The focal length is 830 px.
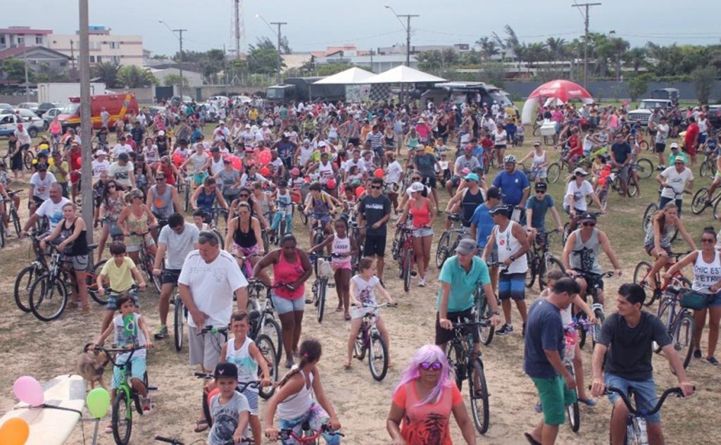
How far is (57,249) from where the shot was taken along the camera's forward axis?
12188 millimetres

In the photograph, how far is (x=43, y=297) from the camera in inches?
490

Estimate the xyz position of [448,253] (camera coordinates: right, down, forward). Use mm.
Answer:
(1549, 554, 14633)

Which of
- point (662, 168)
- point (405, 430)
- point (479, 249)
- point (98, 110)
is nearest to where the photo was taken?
point (405, 430)

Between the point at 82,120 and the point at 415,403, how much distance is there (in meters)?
10.5

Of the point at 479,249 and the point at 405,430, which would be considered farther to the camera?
the point at 479,249

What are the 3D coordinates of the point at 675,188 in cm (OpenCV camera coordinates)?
(616, -67, 1619)

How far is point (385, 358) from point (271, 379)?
1.67m

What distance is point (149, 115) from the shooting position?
45875mm

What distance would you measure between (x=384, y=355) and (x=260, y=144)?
12.2 m

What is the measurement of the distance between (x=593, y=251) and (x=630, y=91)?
194 feet

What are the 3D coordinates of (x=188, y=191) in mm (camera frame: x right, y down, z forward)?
(-4327, -788, 20812)

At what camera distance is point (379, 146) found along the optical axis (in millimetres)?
25750

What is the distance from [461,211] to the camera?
1441cm

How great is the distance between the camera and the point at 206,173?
1822 centimetres

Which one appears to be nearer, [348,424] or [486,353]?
[348,424]

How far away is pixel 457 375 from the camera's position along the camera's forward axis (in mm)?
8641

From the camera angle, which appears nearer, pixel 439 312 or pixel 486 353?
pixel 439 312

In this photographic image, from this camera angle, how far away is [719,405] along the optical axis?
896 cm

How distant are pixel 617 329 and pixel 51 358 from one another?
7215 mm

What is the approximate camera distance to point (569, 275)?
9.88 metres

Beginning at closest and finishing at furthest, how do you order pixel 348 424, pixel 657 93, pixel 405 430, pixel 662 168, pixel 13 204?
pixel 405 430 < pixel 348 424 < pixel 13 204 < pixel 662 168 < pixel 657 93

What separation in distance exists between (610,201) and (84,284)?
14.3 metres
